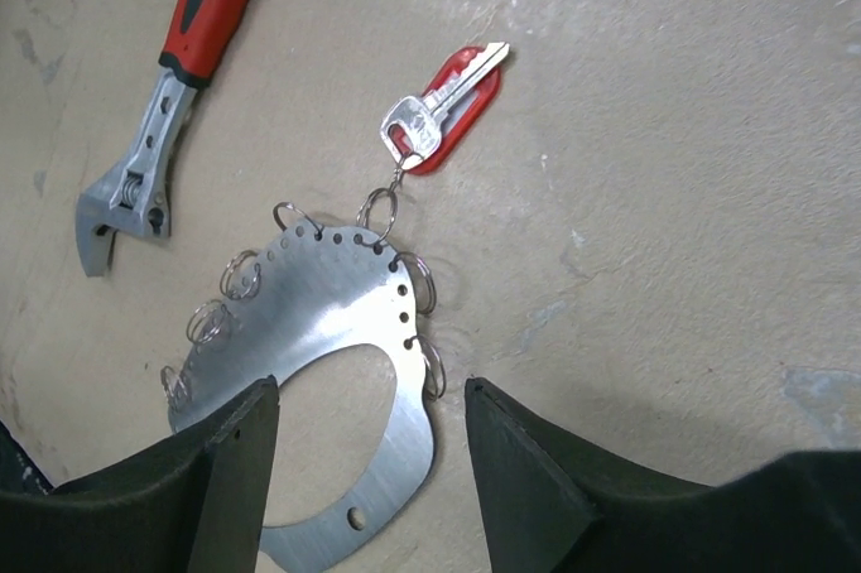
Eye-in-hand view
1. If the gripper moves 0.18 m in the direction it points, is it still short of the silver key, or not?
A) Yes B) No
B)
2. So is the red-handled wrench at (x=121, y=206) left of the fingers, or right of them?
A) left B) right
A)
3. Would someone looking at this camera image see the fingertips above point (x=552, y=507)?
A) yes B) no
A)
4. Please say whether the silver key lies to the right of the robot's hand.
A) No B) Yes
B)
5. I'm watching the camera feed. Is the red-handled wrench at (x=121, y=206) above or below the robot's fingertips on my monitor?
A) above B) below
A)
